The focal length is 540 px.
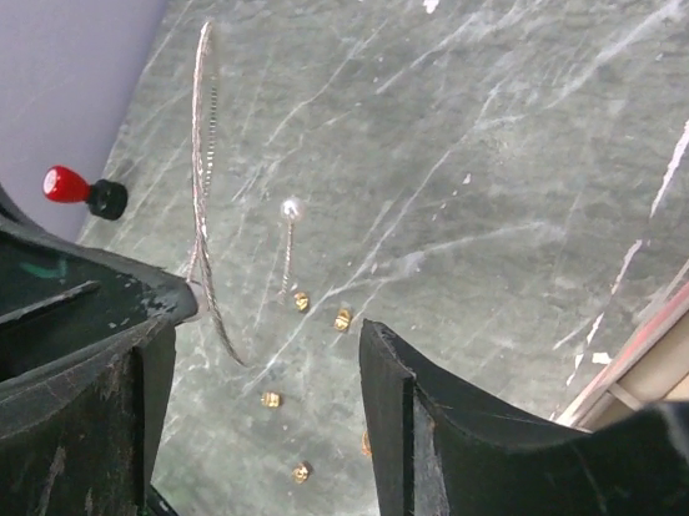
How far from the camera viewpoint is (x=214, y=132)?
0.486m

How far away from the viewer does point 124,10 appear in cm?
56.1

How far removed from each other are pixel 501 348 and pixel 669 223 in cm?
10.5

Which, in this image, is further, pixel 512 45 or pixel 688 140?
pixel 512 45

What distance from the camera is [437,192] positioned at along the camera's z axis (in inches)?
14.15

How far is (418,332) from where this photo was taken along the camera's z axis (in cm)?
34.7

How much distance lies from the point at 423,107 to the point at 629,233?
0.502ft

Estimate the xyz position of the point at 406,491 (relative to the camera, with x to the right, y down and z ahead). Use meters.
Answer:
(0.010, 0.040, 0.094)

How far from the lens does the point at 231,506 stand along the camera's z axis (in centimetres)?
39.6

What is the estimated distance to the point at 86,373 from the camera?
0.103 meters

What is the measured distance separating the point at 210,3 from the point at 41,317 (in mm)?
447

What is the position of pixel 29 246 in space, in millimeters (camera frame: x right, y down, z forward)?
(-114, -4, 184)

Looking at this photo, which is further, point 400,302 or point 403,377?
point 400,302

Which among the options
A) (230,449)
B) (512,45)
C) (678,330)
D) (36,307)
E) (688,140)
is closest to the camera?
(36,307)

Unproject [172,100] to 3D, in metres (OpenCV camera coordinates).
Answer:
(-0.174, -0.160, 0.534)

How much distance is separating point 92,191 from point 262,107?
202mm

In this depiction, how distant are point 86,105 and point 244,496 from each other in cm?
43.6

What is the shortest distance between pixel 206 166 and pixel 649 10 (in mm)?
339

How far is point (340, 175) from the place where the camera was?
1.324ft

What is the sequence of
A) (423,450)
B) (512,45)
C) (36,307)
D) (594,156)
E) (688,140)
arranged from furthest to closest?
(512,45)
(594,156)
(688,140)
(36,307)
(423,450)

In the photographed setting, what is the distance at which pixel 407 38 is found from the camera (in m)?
0.396

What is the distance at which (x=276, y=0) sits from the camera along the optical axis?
0.481m

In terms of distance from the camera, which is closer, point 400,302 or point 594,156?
point 594,156
